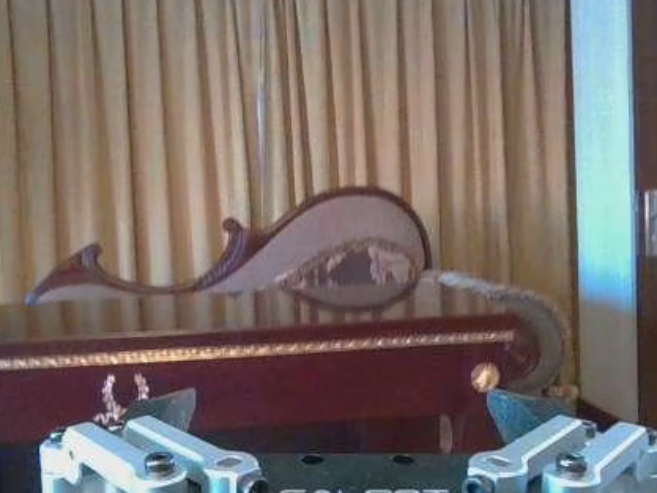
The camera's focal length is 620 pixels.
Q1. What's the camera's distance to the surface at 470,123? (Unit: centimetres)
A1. 316.4

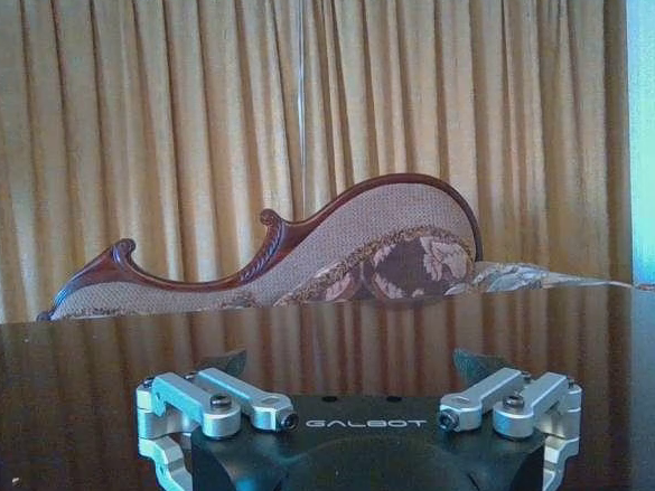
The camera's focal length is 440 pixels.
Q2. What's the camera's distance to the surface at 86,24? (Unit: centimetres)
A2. 213.7

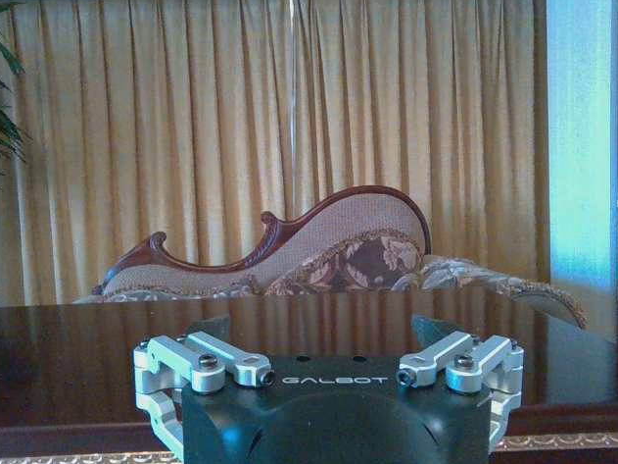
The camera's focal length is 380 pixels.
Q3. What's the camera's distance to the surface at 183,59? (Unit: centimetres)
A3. 238.2

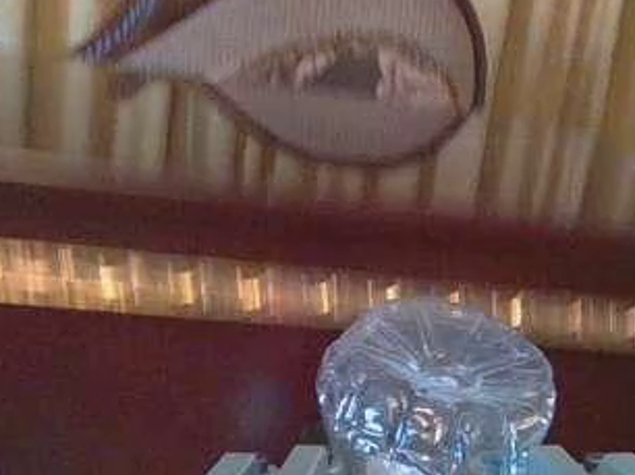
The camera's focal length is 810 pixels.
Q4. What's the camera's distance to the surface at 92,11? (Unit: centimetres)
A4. 227.4

